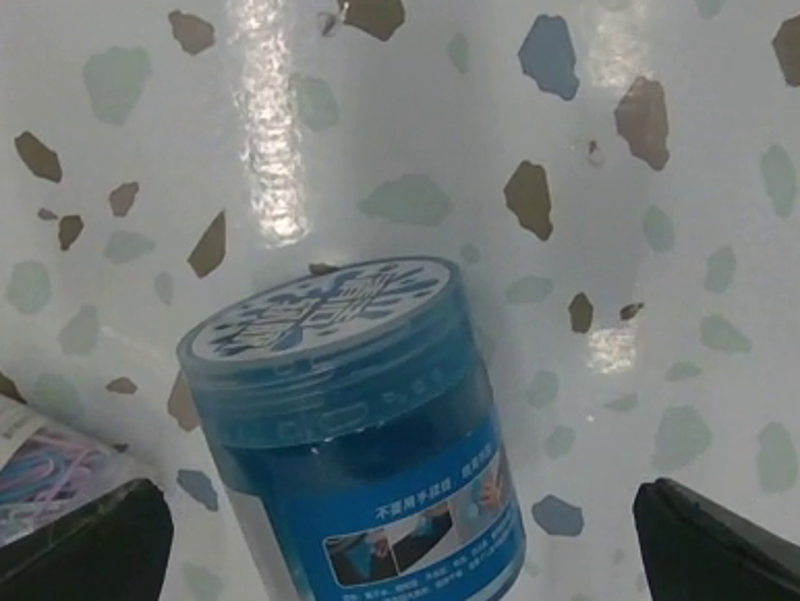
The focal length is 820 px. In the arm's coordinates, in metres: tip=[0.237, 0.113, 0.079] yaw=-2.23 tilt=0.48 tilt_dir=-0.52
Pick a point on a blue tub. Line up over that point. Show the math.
Blue tub: at (359, 448)
Going straight down, the gripper lands at: (402, 468)
Gap right in the picture ≈ -0.009 m
Gap up in the picture ≈ 0.005 m
Picture right, in the arm's axes = (cos(yaw), sin(yaw)) = (cos(-2.23), sin(-2.23)) = (-0.612, -0.790)
Picture up, in the arm's axes = (-sin(yaw), cos(yaw)) = (0.790, -0.612)
Move = gap right * picture right + gap up * picture up = -0.009 * (-0.612, -0.790) + 0.005 * (0.790, -0.612) = (0.009, 0.004) m
New position = tip + move = (0.237, 0.113) + (0.009, 0.004) = (0.246, 0.117) m
Length of the move = sqrt(0.009^2 + 0.004^2) = 0.010 m
Lined up to begin with (within 0.02 m)? 0.010 < 0.02, so yes
